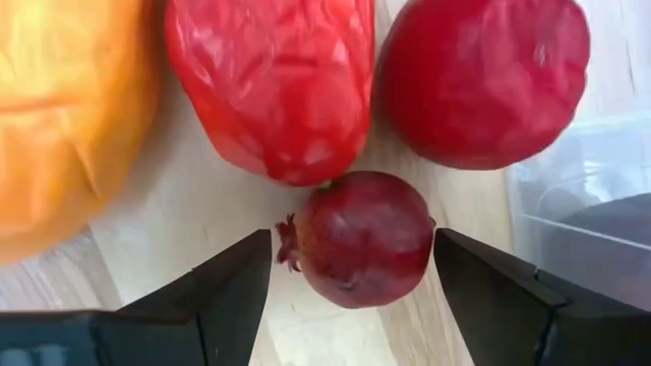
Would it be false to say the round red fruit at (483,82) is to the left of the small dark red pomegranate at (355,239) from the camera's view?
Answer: yes
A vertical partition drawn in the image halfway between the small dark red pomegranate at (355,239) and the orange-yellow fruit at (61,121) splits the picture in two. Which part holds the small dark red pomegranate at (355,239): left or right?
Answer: right
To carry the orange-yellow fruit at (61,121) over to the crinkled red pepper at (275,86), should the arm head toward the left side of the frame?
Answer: no
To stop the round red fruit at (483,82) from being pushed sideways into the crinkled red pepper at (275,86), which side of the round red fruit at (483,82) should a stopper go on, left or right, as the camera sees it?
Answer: left
